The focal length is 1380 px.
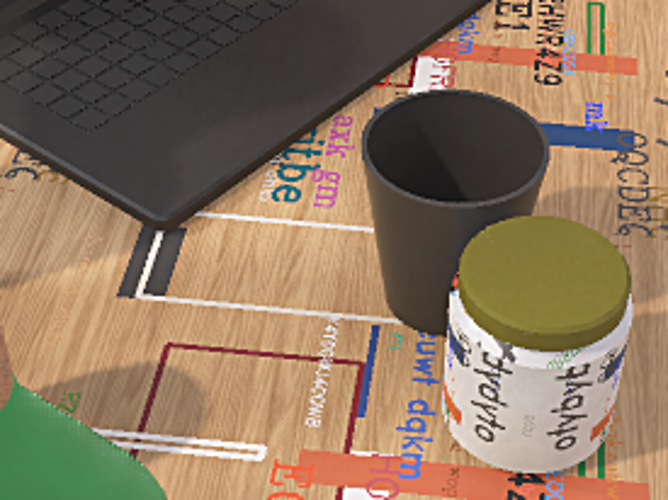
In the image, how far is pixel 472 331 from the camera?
0.601 metres

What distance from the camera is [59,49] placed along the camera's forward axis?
878 millimetres

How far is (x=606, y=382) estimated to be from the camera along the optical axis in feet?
2.000

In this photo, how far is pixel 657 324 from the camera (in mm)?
715

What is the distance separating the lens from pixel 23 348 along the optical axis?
0.706 metres

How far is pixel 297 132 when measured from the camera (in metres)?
0.823
